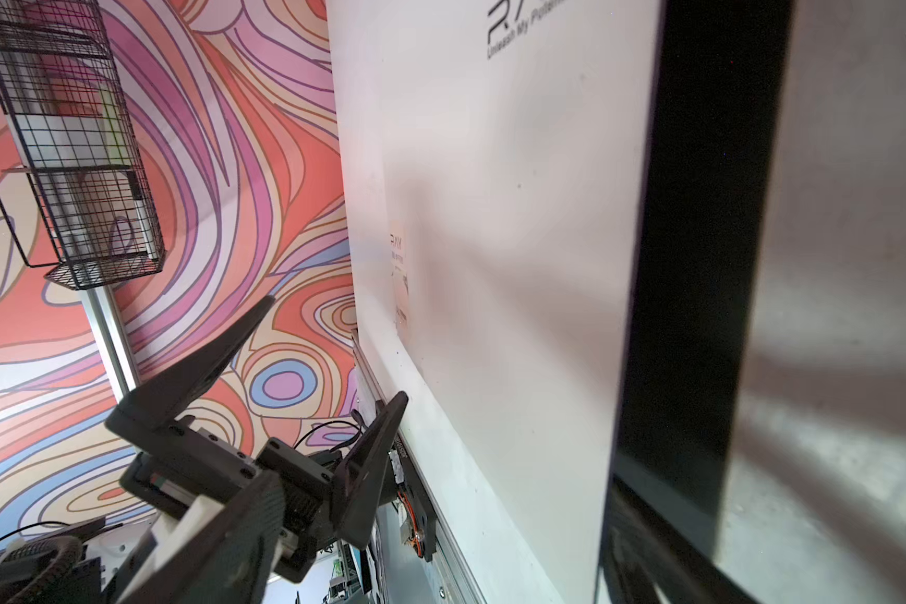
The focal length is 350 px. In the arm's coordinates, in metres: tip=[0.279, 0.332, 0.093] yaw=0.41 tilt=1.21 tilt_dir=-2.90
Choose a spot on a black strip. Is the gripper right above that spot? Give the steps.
Black strip: at (708, 250)
Spot straight below the gripper: (628, 421)
Error right in the image ~ 0.013 m
Error up in the image ~ 0.058 m
Image right, in the arm's axes = (cos(yaw), sin(yaw)) = (cos(0.41), sin(0.41)) = (0.917, 0.399)
Image up, in the arm's axes = (-sin(yaw), cos(yaw)) = (-0.399, 0.917)
Move = error right * image right + error up * image up = 0.013 * (0.917, 0.399) + 0.058 * (-0.399, 0.917) = (-0.011, 0.058) m
Goal = tip + move = (0.279, 0.332) + (-0.011, 0.058) = (0.268, 0.390) m
Distance to move = sqrt((-0.011)**2 + 0.058**2) = 0.059 m
Lined up (within 0.02 m)? 0.059 >= 0.02, so no
